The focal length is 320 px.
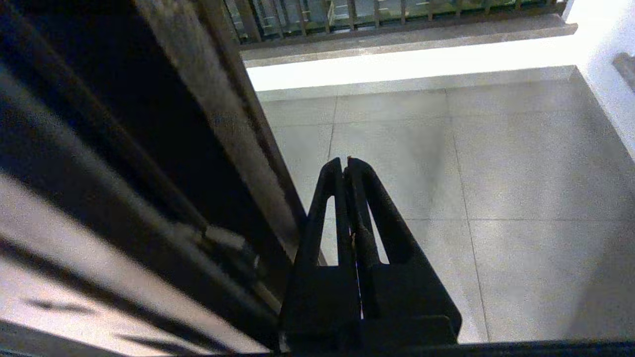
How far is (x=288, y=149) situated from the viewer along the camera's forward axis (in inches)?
74.87

